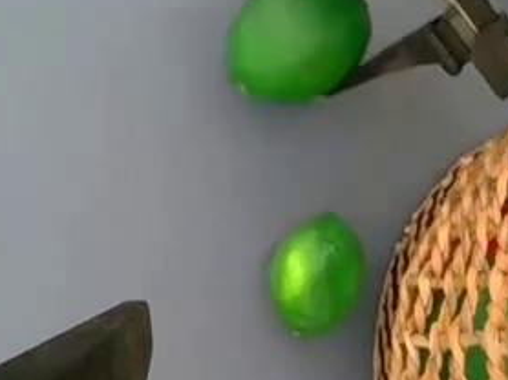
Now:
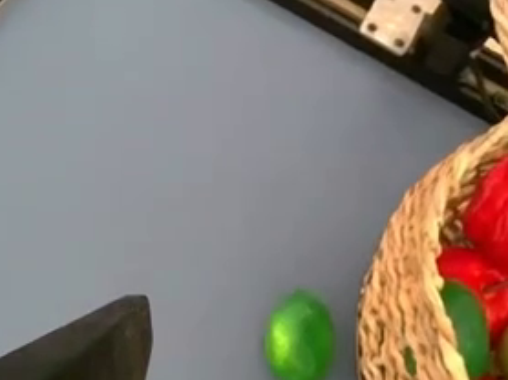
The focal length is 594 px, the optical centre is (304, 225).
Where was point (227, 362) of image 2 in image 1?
[220, 276]
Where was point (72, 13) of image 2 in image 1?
out of view
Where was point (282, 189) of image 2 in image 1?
hidden
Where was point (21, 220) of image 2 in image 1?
out of view
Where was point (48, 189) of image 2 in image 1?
out of view
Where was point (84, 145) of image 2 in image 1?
out of view
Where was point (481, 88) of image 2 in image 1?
out of view
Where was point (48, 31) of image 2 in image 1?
out of view
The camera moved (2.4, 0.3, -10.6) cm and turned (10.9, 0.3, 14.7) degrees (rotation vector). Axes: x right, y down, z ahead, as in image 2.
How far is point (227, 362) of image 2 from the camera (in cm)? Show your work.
In image 1: (220, 276)
Lens distortion: small
Corrected for the turn = (220, 276) rotated by (-10.9, -0.3, -14.7) degrees = (245, 413)
Parallax in y = 413 − 362 = 51 px
Pixels from centre = 413 − 225 = 188 px
Depth = (focal length × move down − pixels from centre × move ahead) / parallax = (594 × 0.3 − 188 × (-10.6)) / 51 = (178.2 − (-1992.8)) / 51 = 2171 / 51 = 42.6 cm
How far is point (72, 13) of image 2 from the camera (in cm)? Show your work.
In image 1: out of view, so can't triangulate
Estimated depth ≈ 51.9 cm
